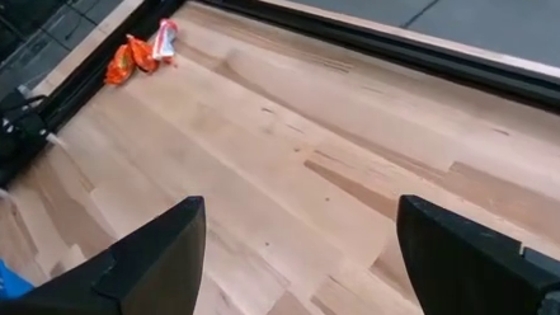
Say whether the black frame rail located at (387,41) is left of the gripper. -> Nope
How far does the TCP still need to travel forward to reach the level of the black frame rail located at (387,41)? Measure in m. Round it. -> 0.34 metres
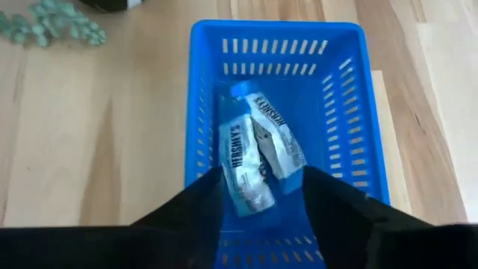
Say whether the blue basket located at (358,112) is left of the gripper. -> Nope
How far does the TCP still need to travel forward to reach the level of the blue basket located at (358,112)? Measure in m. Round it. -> 0.06 metres
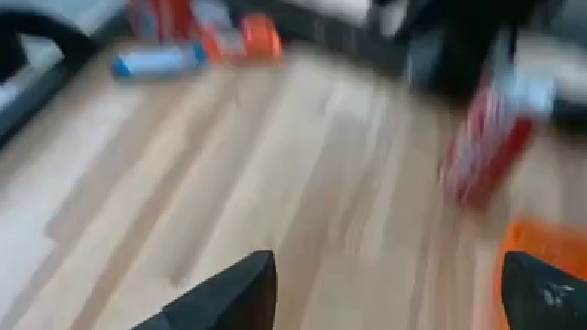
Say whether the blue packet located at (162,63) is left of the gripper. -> Yep
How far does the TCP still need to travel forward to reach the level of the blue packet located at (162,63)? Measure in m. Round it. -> 0.40 metres
